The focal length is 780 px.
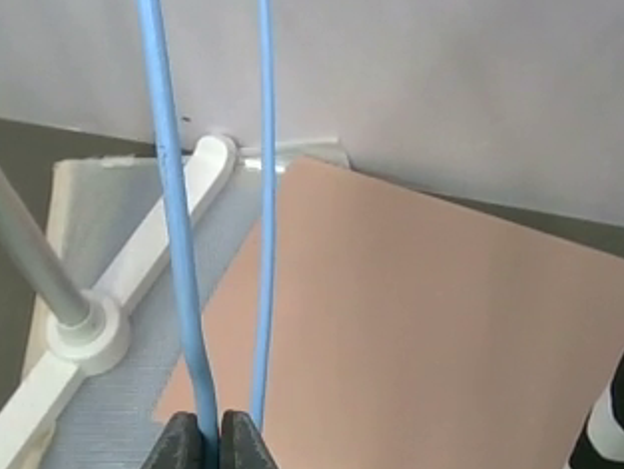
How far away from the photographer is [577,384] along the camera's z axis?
0.500 m

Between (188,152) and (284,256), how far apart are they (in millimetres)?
154

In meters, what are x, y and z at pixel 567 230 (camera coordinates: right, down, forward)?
(0.184, -0.001, 0.590)

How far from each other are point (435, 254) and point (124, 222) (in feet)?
0.784

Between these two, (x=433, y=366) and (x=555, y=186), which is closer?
(x=433, y=366)

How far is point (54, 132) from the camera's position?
0.670 meters

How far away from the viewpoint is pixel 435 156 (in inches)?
23.01

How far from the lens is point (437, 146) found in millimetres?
575

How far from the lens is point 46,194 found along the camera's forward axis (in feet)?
2.085

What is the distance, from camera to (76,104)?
64.0 centimetres

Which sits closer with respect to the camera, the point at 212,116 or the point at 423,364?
the point at 423,364

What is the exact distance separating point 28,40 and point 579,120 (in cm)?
39.4

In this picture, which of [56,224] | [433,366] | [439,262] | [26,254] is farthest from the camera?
[56,224]

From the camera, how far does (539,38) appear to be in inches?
18.80

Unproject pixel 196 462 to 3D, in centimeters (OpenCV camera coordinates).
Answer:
(-1.7, 3.3, 11.1)

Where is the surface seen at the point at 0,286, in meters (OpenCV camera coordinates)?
(-0.244, 0.040, 0.591)

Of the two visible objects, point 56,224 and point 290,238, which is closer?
point 290,238

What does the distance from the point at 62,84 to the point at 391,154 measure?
265 millimetres

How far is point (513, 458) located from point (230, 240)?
257 millimetres

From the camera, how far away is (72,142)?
2.172ft

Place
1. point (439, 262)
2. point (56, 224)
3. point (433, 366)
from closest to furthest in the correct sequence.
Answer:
point (433, 366)
point (439, 262)
point (56, 224)

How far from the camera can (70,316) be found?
0.507 m

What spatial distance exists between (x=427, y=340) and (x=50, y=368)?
10.19 inches
